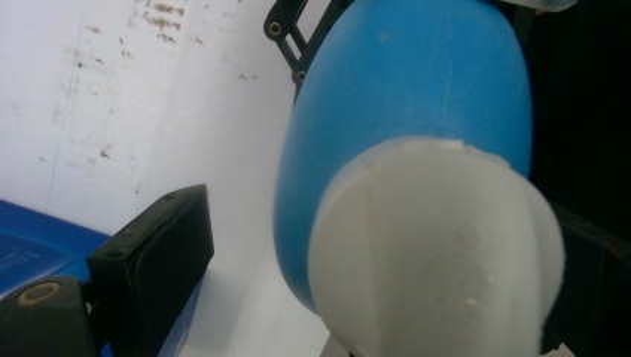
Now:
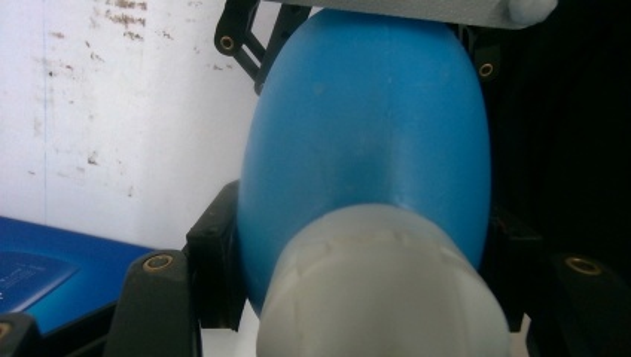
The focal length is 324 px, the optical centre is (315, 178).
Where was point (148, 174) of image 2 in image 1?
[158, 173]
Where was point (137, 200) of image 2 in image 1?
[143, 197]
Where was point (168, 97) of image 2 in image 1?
[191, 100]
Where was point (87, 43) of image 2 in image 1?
[120, 40]
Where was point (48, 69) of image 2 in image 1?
[78, 60]
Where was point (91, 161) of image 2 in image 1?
[104, 154]
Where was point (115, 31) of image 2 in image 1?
[150, 32]
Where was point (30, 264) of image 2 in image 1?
[26, 249]
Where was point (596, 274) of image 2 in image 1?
on the gripper
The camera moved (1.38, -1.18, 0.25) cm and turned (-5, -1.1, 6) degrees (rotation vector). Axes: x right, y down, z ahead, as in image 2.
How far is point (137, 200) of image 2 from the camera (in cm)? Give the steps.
Match in image 1: (143, 197)
Lens distortion: small
With the camera's turn undone = (143, 197) rotated by (5, 1.1, -6) degrees = (153, 186)
Shift in x = 153 - 137 = 16 px
Pixels from centre = 153 - 315 = -162 px
Depth = (focal length * move right - pixels from centre * move ahead) / shift = (324 * 1.38 - (-162) * 0.25) / 16 = (447.12 - (-40.5)) / 16 = 487.62 / 16 = 30.5 cm
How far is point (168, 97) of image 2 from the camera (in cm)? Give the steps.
Match in image 1: (191, 100)
Lens distortion: small
With the camera's turn undone = (191, 100) rotated by (5, 1.1, -6) degrees = (186, 84)
Shift in x = 186 - 168 = 18 px
Pixels from centre = 186 - 315 = -129 px
Depth = (focal length * move right - pixels from centre * move ahead) / shift = (324 * 1.38 - (-129) * 0.25) / 18 = (447.12 - (-32.25)) / 18 = 479.37 / 18 = 26.6 cm
